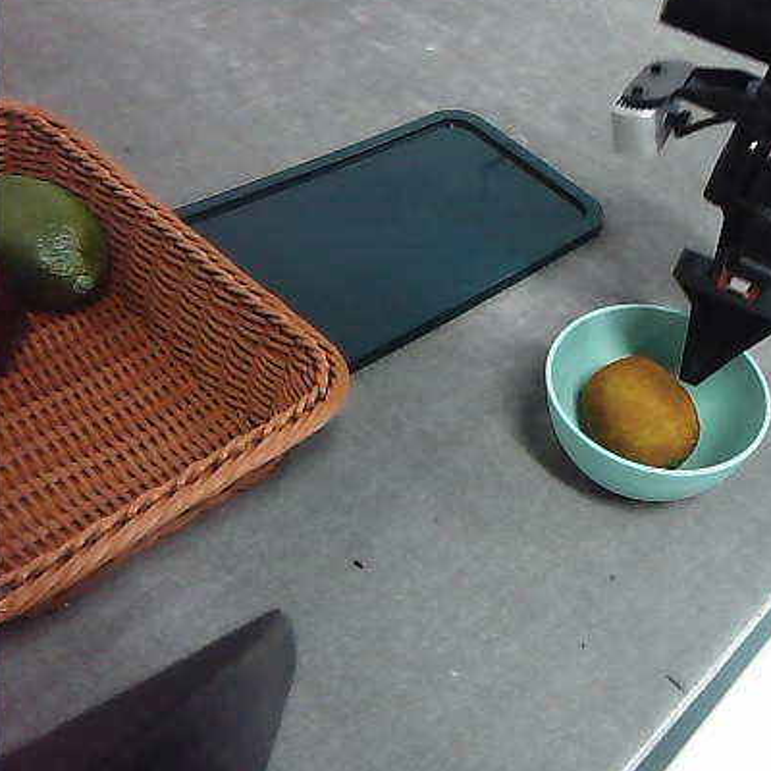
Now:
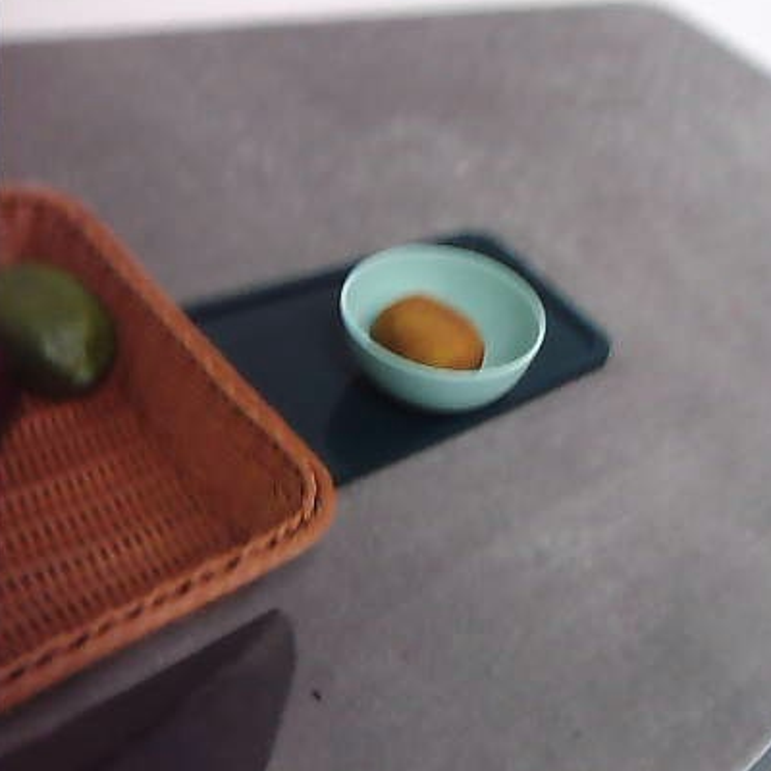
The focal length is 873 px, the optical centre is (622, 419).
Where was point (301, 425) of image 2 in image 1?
[306, 316]
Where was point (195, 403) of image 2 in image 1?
[198, 298]
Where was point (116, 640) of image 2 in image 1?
[155, 520]
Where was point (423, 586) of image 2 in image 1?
[446, 457]
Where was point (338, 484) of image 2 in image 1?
[352, 366]
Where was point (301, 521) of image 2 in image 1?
[318, 396]
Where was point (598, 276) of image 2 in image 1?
[584, 145]
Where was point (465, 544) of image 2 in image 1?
[482, 415]
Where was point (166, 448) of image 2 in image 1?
[177, 347]
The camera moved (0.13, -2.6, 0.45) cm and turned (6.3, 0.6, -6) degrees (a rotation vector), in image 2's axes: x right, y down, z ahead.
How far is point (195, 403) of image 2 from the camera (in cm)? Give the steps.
Same point in image 1: (198, 298)
Lens distortion: small
Corrected for the turn = (198, 298) rotated by (-6.3, -0.6, 6) degrees = (202, 351)
Parallax in y = 351 - 403 = -52 px
Pixels from centre = 351 - 419 = -68 px
Depth = (focal length · move down - pixels from centre · move ahead) / parallax = (873 · (-2.6) - (-68) · 0.45) / (-52) = (-2269.8 - (-30.6)) / (-52) = -2239.2 / (-52) = 43.1 cm
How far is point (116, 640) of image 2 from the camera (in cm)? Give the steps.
Same point in image 1: (155, 520)
Lens distortion: small
Corrected for the turn = (155, 520) rotated by (-6.3, -0.6, 6) degrees = (122, 568)
Parallax in y = 568 - 640 = -72 px
Pixels from centre = 568 - 419 = 149 px
Depth = (focal length · move down - pixels from centre · move ahead) / parallax = (873 · (-2.6) - 149 · 0.45) / (-72) = (-2269.8 - 67.05) / (-72) = -2336.85 / (-72) = 32.5 cm
